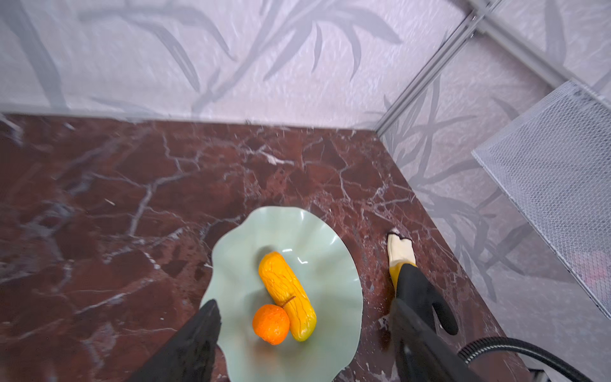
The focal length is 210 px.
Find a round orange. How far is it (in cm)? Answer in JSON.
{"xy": [270, 321], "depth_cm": 27.0}
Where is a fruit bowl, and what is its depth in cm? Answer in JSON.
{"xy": [285, 229], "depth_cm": 36.2}
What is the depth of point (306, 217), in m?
0.366
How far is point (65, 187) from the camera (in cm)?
29.0
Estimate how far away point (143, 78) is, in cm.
37.4
